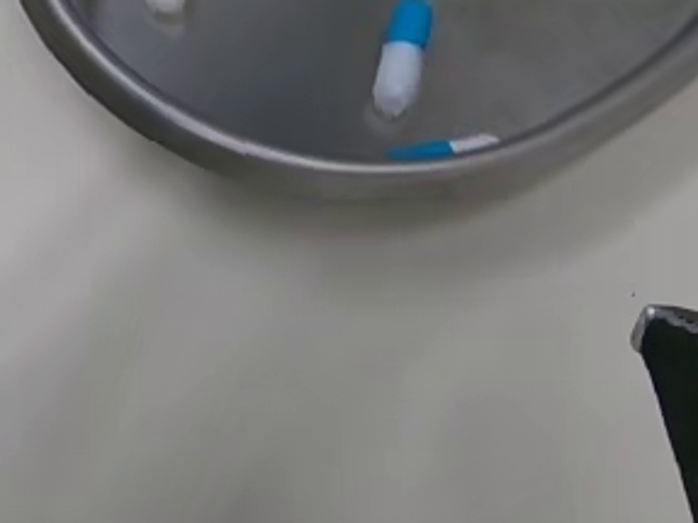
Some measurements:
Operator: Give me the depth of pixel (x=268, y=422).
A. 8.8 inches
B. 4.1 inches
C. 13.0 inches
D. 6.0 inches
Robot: D
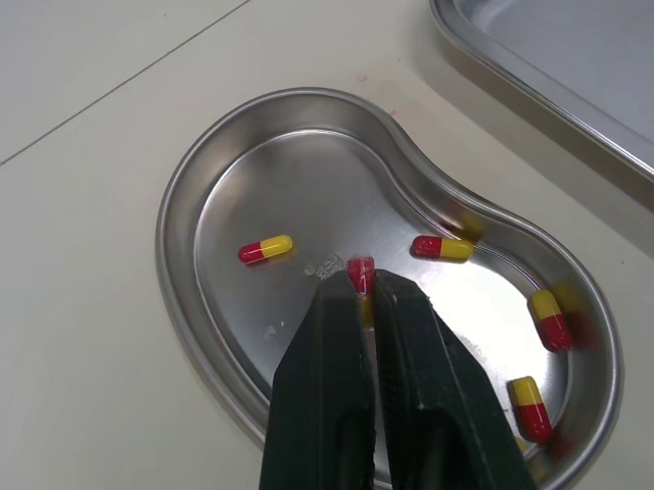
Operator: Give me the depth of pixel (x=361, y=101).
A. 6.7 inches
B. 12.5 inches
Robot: A
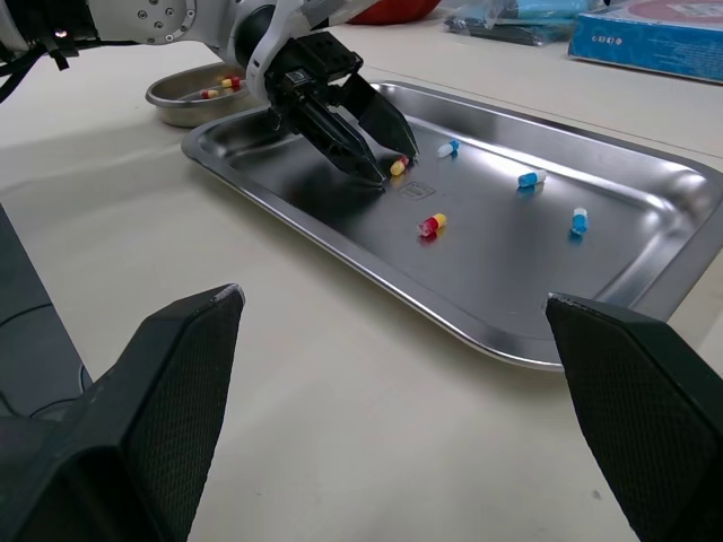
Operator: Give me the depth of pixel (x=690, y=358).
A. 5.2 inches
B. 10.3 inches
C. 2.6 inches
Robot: C
